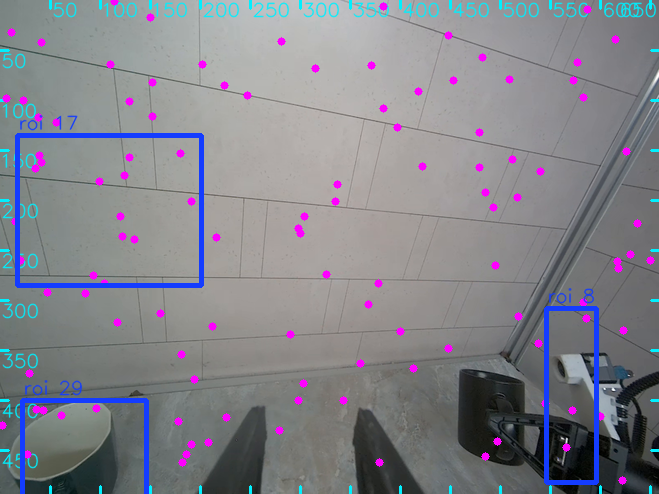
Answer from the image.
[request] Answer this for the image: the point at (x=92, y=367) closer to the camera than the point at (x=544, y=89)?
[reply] yes
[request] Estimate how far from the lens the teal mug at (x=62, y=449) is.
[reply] approx. 28.9 centimeters
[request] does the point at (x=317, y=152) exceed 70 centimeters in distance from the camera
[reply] no
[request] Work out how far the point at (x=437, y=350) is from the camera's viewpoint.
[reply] approx. 71.7 centimeters
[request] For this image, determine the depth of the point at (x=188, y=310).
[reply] approx. 46.1 centimeters
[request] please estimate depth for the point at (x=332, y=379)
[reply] approx. 56.0 centimeters
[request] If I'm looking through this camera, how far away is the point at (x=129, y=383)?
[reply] approx. 46.7 centimeters
